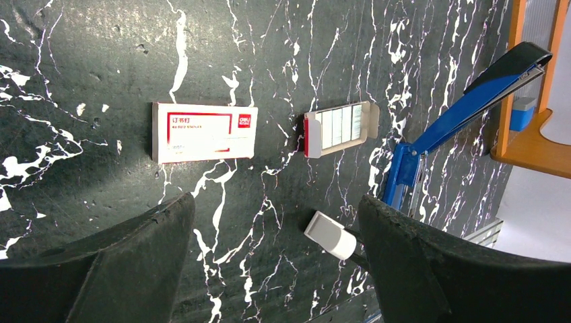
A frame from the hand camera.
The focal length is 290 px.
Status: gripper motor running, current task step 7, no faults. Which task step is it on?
Step 7
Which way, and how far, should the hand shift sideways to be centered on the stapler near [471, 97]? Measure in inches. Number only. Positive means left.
-7.6
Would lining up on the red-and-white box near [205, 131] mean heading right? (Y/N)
N
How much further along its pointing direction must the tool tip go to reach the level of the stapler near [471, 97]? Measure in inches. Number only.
6.0
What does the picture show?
A gripper's dark fingers are over a black marbled surface with a red-and-white box, an open small box, a blue stapler-like tool and a white-and-black object.
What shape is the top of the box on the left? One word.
Rectangular
